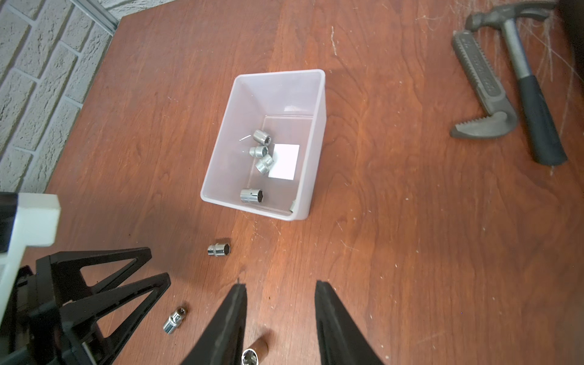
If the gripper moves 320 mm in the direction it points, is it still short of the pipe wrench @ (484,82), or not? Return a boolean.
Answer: false
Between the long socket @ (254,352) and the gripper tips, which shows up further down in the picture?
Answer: the long socket @ (254,352)
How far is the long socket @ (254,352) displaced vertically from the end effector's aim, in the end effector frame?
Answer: down: 147 mm
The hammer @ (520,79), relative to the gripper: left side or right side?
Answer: right
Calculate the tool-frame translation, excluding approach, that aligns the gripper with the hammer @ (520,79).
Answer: right: 228 mm; up: 80 mm
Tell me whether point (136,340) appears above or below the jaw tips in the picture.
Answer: below
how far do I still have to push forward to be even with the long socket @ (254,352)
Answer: 48 mm
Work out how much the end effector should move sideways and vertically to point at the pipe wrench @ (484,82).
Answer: right: 203 mm; up: 77 mm
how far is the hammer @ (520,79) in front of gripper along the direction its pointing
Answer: 155 mm
